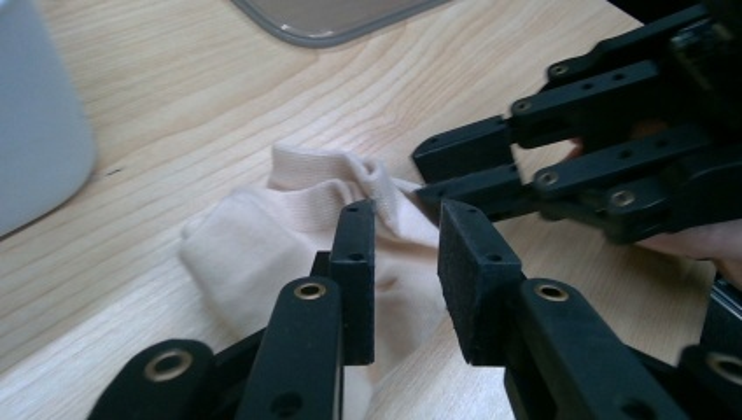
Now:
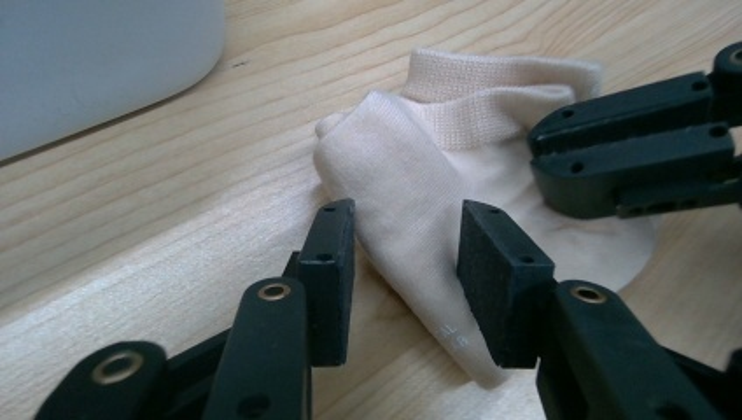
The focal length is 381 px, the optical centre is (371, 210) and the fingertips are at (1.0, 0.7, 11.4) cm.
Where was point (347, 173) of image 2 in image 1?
[209, 270]
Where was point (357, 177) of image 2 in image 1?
[218, 272]
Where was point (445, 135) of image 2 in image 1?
[301, 220]
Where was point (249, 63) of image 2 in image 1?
[124, 170]
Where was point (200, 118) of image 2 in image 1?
[75, 230]
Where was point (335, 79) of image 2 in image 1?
[208, 174]
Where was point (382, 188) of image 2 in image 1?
[242, 278]
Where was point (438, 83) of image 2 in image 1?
[295, 173]
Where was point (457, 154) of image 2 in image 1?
[311, 236]
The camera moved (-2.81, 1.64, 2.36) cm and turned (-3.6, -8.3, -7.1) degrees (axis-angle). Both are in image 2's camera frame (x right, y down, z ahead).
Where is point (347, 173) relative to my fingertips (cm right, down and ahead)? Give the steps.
Match in image 1: (209, 270)
Lens distortion: small
Without the rotation = (209, 270) rotated by (3.6, 8.3, 7.1) degrees = (267, 227)
Disparity in x = 267 - 347 = -80 px
Pixels from centre = 267 - 371 = -104 px
Depth = (focal length · move right - pixels from centre · move ahead) / disparity = (381 · (-2.81) - (-104) · 2.36) / (-80) = (-1070.61 - (-245.44)) / (-80) = -825.17 / (-80) = 10.3 cm
Right of the camera = (x - centre x) · depth / focal length = (347 - 371) · 10.3 / 381 = -0.6 cm
Down from the camera = (y - centre y) · depth / focal length = (173 - 210) · 10.3 / 381 = -1.0 cm
From the fingertips = (right, down, depth) - fingertips = (-0.6, -1.0, 10.3) - (1.0, 0.7, 11.4) = (-1.6, -1.7, -1.1) cm
Between the fingers? no
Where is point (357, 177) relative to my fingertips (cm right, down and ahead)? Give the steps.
Match in image 1: (218, 272)
Lens distortion: small
Without the rotation = (218, 272) rotated by (3.6, 8.3, 7.1) degrees = (275, 230)
Disparity in x = 275 - 357 = -82 px
Pixels from centre = 275 - 371 = -96 px
Depth = (focal length · move right - pixels from centre · move ahead) / disparity = (381 · (-2.81) - (-96) · 2.36) / (-82) = (-1070.61 - (-226.56)) / (-82) = -844.05 / (-82) = 10.3 cm
Right of the camera = (x - centre x) · depth / focal length = (357 - 371) · 10.3 / 381 = -0.4 cm
Down from the camera = (y - centre y) · depth / focal length = (177 - 210) · 10.3 / 381 = -0.9 cm
From the fingertips = (right, down, depth) - fingertips = (-0.4, -0.9, 10.3) - (1.0, 0.7, 11.4) = (-1.4, -1.6, -1.1) cm
Between the fingers? no
